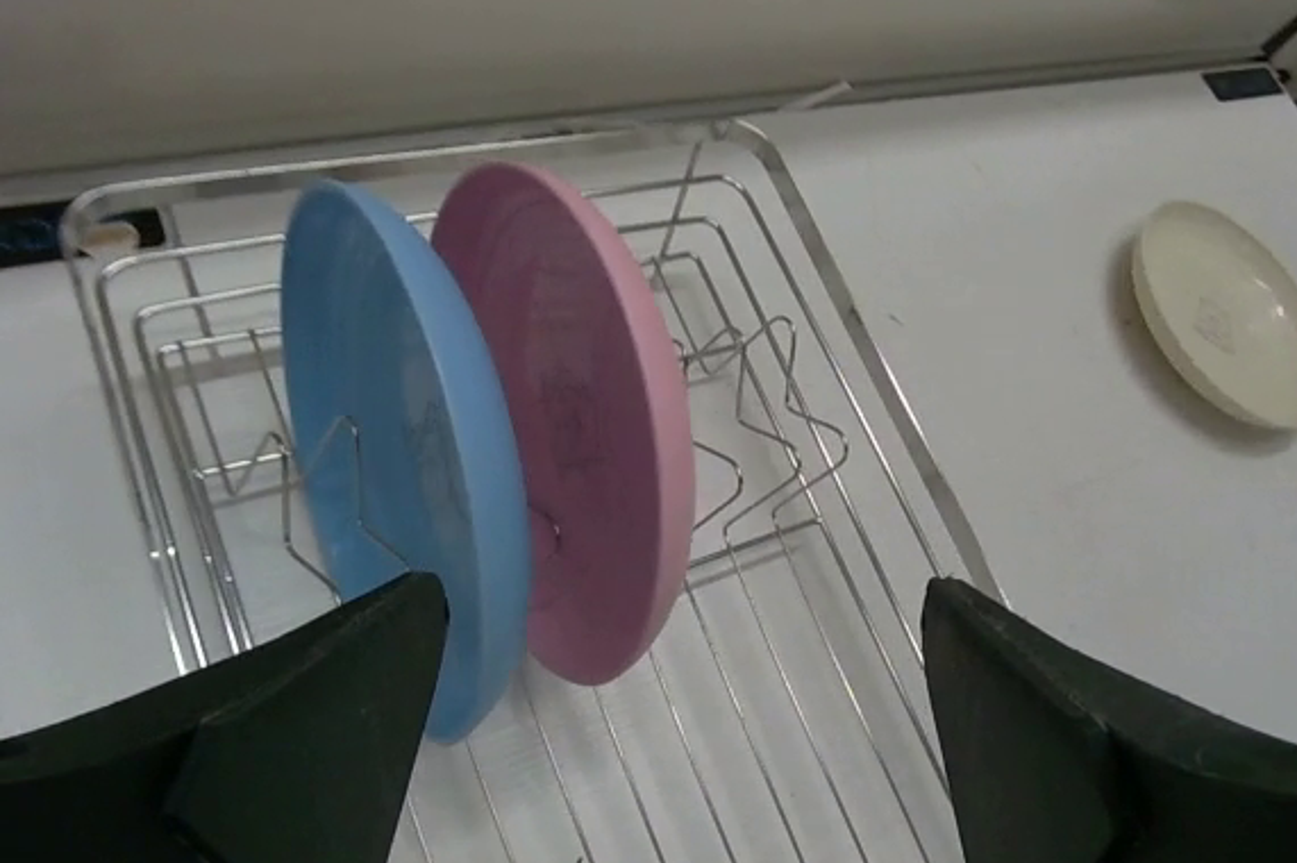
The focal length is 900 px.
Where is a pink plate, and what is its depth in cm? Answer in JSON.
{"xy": [562, 300], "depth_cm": 31.0}
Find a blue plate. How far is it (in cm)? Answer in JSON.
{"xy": [387, 353], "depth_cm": 32.4}
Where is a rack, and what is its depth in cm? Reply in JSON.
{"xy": [709, 841], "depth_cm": 42.0}
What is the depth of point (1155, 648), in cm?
55.4
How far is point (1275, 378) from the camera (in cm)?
69.0
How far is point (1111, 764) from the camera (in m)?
0.08
